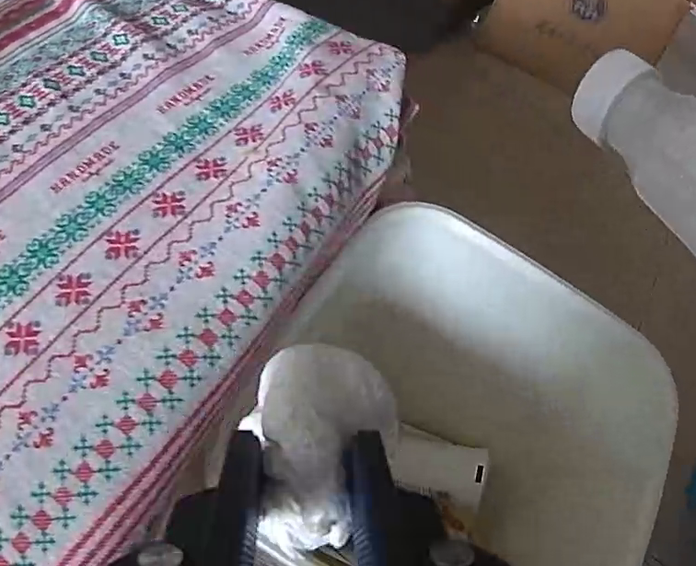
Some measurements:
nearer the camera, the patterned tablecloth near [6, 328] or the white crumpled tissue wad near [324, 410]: the white crumpled tissue wad
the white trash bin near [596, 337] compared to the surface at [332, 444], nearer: the surface at [332, 444]
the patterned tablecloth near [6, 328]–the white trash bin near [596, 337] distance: 319 mm
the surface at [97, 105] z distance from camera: 262 mm
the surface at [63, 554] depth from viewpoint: 147 mm
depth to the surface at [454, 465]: 423 mm
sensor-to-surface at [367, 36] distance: 713 mm
